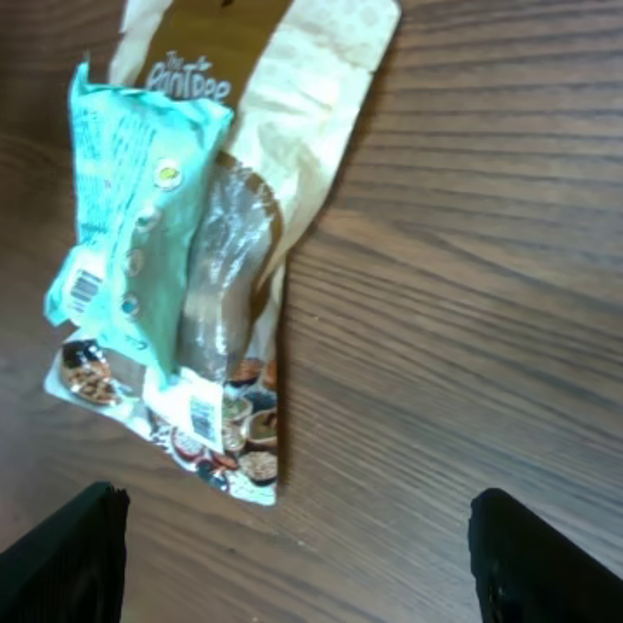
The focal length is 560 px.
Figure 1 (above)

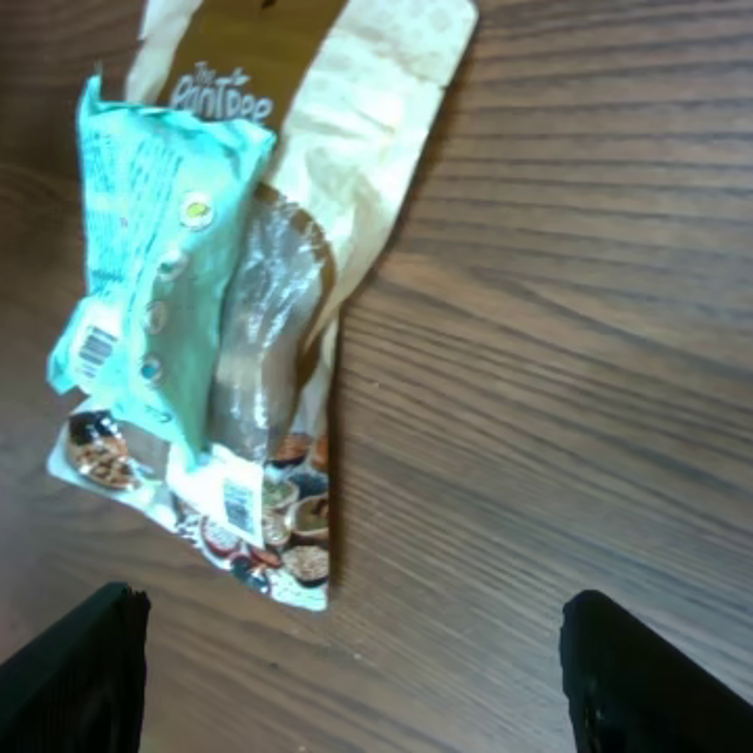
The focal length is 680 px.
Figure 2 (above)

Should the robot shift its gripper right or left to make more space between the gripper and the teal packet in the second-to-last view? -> right
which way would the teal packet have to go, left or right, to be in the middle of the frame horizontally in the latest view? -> right
